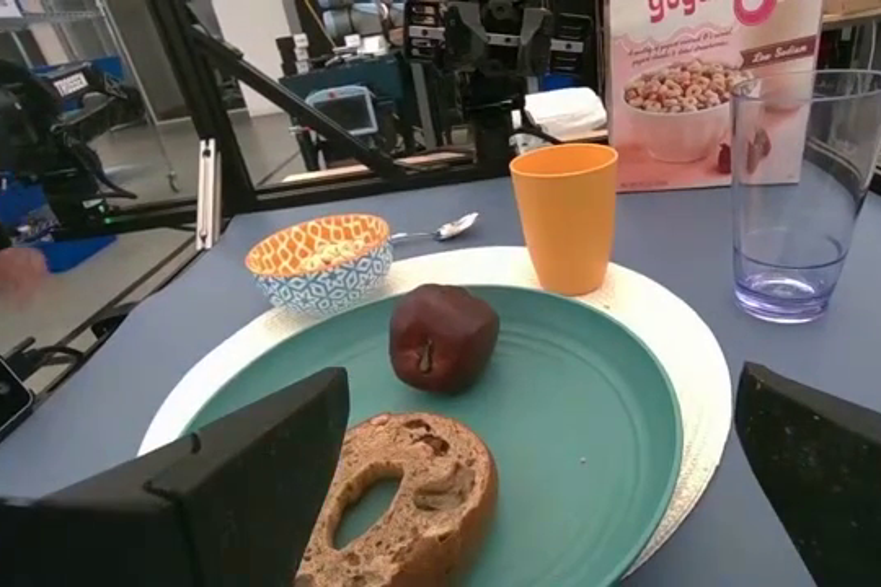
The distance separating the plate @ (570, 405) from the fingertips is 0.194 meters.
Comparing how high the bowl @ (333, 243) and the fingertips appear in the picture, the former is higher.
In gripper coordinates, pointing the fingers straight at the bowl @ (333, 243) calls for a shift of 0.153 meters left and 0.067 meters down.
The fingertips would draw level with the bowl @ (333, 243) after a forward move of 0.372 meters.
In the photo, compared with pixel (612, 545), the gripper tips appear higher.
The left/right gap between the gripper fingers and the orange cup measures 0.034 meters right.
